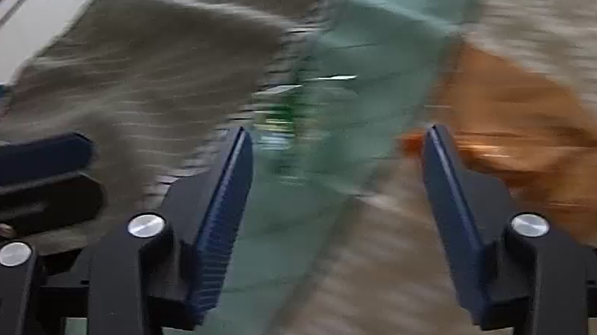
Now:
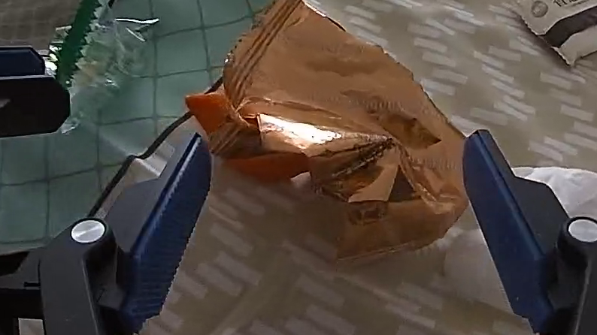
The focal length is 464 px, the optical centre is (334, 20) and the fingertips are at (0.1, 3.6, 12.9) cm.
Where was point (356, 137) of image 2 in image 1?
[548, 151]
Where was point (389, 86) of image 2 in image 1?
[559, 105]
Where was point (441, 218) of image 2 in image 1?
out of view
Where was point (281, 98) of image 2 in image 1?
[476, 128]
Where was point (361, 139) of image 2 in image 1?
[552, 152]
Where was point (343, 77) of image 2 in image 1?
[521, 104]
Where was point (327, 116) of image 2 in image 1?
[518, 138]
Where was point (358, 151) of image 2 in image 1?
[552, 162]
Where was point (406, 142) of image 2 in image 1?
[583, 149]
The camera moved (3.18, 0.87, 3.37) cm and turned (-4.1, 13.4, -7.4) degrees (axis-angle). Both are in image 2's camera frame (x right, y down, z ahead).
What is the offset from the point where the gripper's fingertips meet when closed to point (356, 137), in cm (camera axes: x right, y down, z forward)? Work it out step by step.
Same point in image 1: (548, 151)
Lens distortion: too large to triangulate
Depth by eye ≈ 13.1 cm
Right of the camera = (x - centre x) * depth / focal length = (356 - 334) * 13.1 / 464 = 0.6 cm
Down from the camera = (y - centre y) * depth / focal length = (137 - 20) * 13.1 / 464 = 3.3 cm
From the fingertips = (right, down, depth) - fingertips = (0.6, 3.3, 13.1) - (0.1, 3.6, 12.9) = (0.5, -0.3, 0.2) cm
Between the fingers? yes
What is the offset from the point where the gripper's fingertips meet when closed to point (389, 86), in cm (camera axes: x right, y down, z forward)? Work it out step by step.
Same point in image 1: (559, 105)
Lens distortion: too large to triangulate
Depth by eye ≈ 14.5 cm
Right of the camera = (x - centre x) * depth / focal length = (389 - 334) * 14.5 / 464 = 1.7 cm
Down from the camera = (y - centre y) * depth / focal length = (86 - 20) * 14.5 / 464 = 2.1 cm
From the fingertips = (right, down, depth) - fingertips = (1.7, 2.1, 14.5) - (0.1, 3.6, 12.9) = (1.6, -1.5, 1.6) cm
Between the fingers? no
